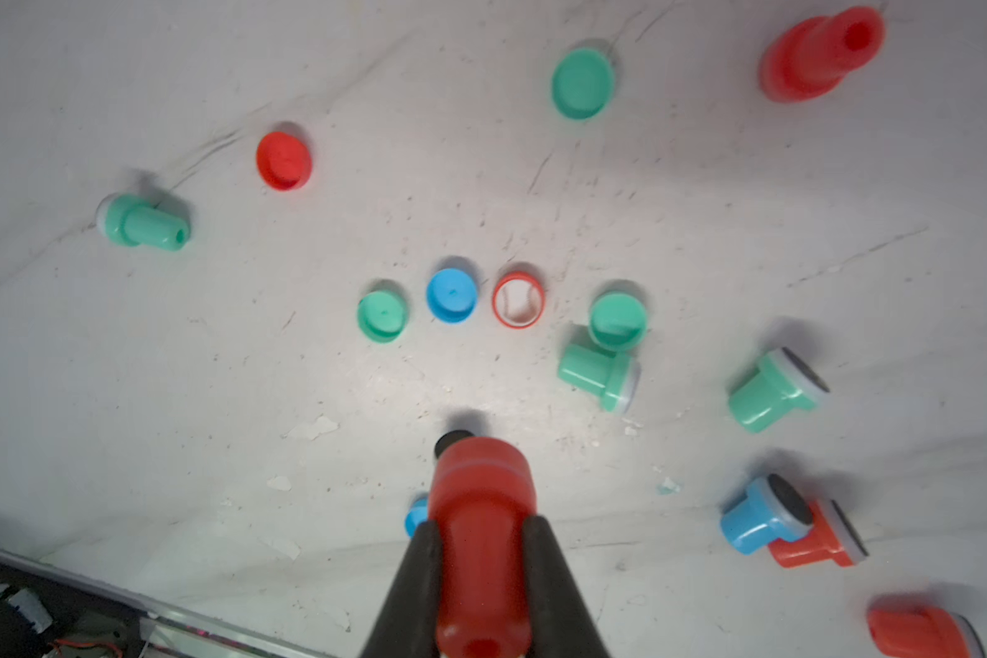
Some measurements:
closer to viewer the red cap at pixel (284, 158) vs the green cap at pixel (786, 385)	the green cap
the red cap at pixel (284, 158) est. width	29 mm
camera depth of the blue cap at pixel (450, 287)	214 mm
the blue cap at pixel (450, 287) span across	26 mm
